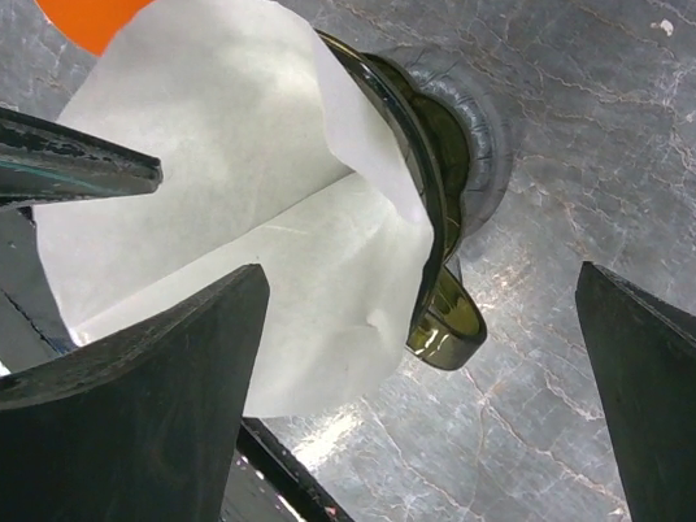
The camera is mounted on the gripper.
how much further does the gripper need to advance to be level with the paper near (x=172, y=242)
10mm along the approach axis.
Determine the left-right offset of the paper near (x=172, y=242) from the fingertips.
Roughly 68mm to the left.
